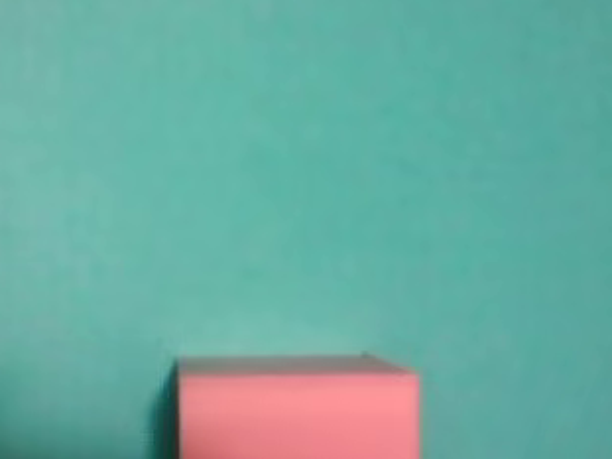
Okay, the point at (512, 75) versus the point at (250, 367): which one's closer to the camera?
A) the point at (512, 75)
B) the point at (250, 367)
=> B
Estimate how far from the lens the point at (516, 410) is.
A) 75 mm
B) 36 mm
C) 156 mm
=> C
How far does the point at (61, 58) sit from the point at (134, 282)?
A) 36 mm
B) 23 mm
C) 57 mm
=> A
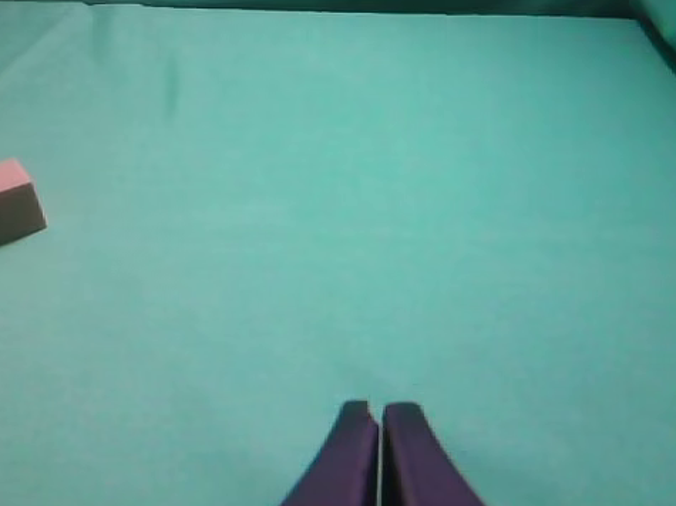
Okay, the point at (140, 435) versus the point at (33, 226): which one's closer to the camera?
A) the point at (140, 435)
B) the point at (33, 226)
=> A
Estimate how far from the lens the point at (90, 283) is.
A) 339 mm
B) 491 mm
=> A
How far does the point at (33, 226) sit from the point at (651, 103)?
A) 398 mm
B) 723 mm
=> A
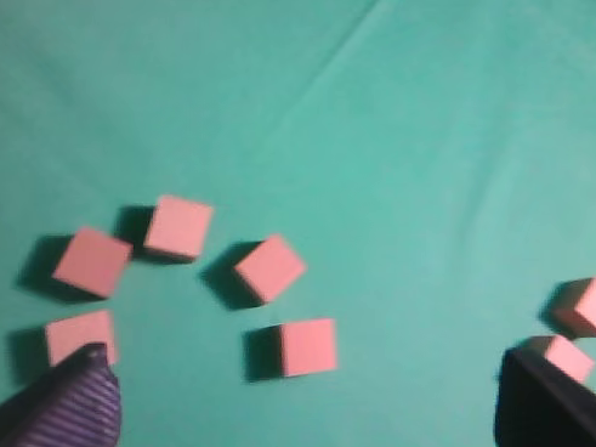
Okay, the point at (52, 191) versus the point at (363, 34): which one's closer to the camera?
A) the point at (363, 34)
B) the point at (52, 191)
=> B
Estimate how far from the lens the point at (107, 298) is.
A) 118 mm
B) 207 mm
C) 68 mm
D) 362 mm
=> D
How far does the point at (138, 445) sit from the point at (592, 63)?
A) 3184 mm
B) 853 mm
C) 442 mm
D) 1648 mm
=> C
